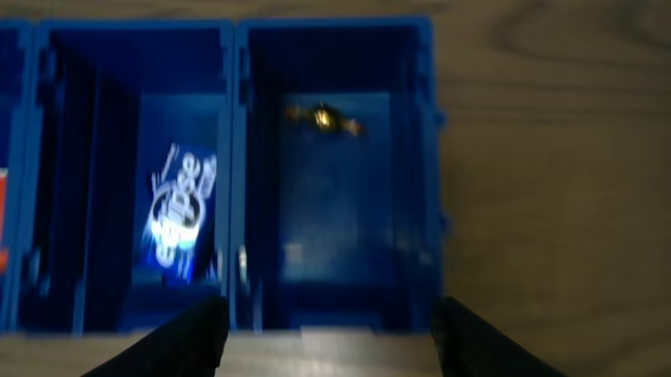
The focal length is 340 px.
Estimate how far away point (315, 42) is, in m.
0.19
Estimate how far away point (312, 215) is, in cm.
24.3
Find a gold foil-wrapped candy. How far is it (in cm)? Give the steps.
Location: (322, 116)
Edges: (293, 106), (361, 132)
Apparent size = sqrt((361 - 293)^2 + (132 - 106)^2) = 73 px
True size: about 5.3 cm
Distance = focal length * true size / apparent size = 340 * 5.3 / 73 = 24.7 cm
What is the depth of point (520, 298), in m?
0.24
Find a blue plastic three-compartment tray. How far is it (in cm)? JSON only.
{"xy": [322, 239], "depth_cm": 24.1}
